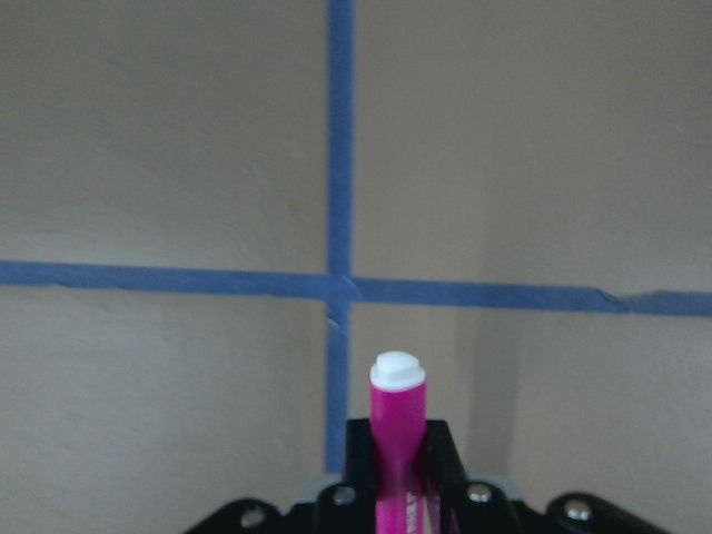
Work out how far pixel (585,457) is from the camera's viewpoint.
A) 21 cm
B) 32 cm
A

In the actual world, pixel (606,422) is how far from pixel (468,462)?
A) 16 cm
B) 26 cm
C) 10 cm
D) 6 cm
D

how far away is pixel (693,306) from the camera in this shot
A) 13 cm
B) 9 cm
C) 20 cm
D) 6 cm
C

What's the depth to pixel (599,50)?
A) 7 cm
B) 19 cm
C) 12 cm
B

